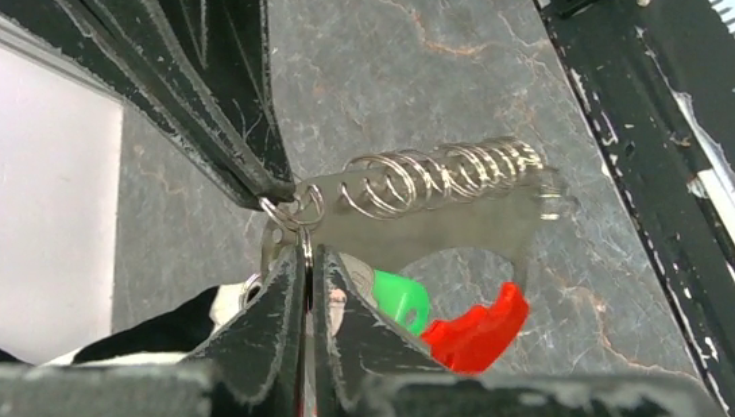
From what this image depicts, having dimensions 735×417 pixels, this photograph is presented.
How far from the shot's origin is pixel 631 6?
19.75 inches

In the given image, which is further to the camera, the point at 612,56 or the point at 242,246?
the point at 242,246

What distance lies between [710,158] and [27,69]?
975 millimetres

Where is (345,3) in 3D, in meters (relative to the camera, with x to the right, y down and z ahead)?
(-0.028, -0.262, 0.735)

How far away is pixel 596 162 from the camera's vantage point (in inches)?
19.08

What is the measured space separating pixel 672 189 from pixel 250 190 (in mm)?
393

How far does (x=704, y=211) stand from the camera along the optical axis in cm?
42.9

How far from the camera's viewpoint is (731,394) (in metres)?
0.39

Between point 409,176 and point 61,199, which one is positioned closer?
point 409,176

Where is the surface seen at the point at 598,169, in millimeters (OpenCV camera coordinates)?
(183, -32, 482)

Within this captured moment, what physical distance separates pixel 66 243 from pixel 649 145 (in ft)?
2.61

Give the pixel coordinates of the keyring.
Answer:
(438, 178)

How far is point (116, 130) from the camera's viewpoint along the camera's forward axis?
1036mm

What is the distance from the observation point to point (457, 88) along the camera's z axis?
0.59m

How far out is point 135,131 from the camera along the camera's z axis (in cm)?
97.8

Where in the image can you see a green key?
[401, 300]

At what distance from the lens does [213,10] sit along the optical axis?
6.21 inches

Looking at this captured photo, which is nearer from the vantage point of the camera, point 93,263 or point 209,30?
point 209,30

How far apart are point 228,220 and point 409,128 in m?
0.28
